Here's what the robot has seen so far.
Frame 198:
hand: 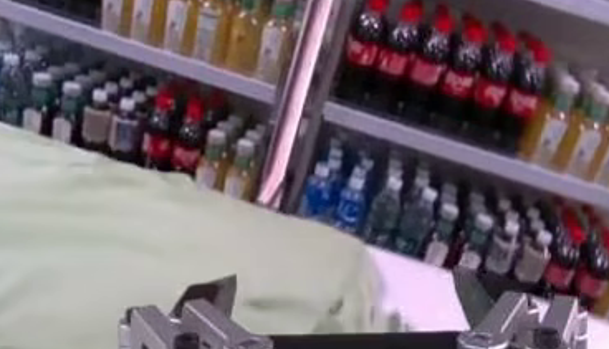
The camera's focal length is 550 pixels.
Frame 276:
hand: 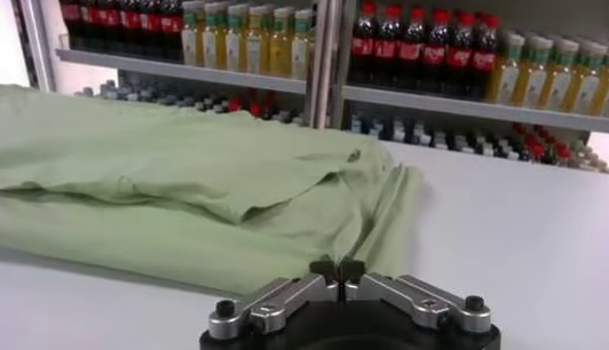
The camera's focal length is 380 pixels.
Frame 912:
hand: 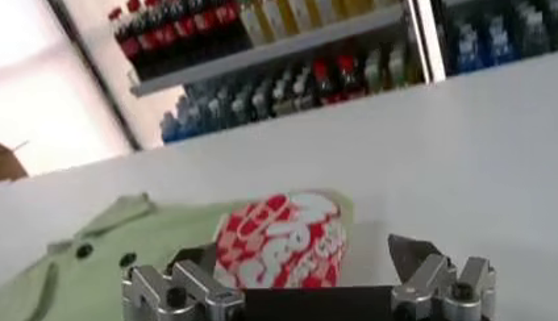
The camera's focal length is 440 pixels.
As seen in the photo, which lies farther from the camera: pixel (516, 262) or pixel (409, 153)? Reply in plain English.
Pixel (409, 153) is farther.
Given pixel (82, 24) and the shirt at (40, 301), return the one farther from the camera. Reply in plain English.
I'd go with pixel (82, 24).
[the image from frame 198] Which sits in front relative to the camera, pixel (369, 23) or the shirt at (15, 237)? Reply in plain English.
The shirt at (15, 237) is in front.
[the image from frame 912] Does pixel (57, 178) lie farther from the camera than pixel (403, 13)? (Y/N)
N.
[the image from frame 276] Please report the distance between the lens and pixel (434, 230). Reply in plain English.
The depth is 299 mm.
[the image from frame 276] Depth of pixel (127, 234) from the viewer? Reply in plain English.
Estimated at 264 mm.
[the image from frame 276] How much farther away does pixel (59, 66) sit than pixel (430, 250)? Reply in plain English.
About 1804 mm further away.
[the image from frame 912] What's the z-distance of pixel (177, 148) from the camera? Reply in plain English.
It's about 581 mm away.
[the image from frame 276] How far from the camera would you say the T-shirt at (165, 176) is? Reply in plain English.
Around 329 mm.
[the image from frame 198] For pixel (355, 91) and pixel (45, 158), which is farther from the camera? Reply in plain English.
That would be pixel (355, 91).
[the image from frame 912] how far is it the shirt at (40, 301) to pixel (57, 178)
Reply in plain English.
~331 mm
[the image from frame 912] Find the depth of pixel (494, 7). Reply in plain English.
Estimated at 1208 mm.
